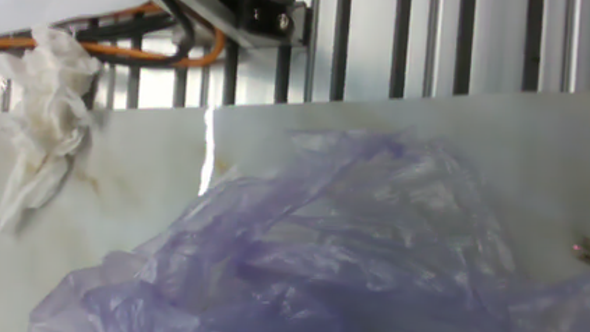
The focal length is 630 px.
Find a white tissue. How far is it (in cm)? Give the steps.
Location: (55, 70)
Edges: (44, 27), (49, 198)
Size in pixels = sqrt((49 - 44)^2 + (198 - 27)^2) = 171 px
True size: about 12.9 cm
Depth = focal length * true size / size in pixels = 630 * 12.9 / 171 = 47.5 cm
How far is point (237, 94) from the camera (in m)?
0.444
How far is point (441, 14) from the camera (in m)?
0.397
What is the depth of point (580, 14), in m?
0.370
